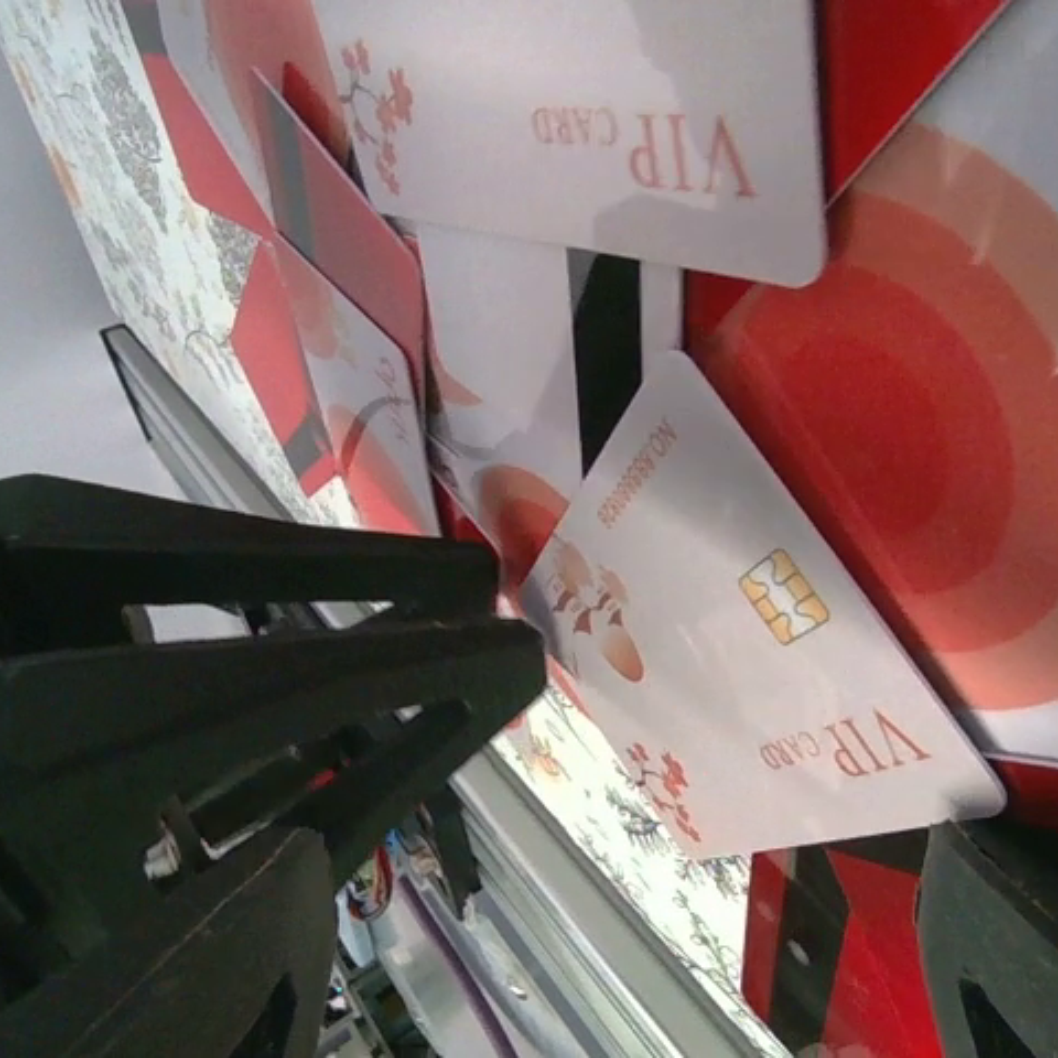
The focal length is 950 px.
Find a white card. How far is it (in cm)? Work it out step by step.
Pixel: (761, 699)
Edges: (591, 470), (854, 834)
Size in the image = √((854 − 591)² + (834 − 470)²) = 449 px
Physical size ≈ 5.6 cm
Distance = focal length × physical size ÷ size in the image = 950 × 5.6 ÷ 449 = 11.8 cm
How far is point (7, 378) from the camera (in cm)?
53.1
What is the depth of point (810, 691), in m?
0.10
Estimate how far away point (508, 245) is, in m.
0.12
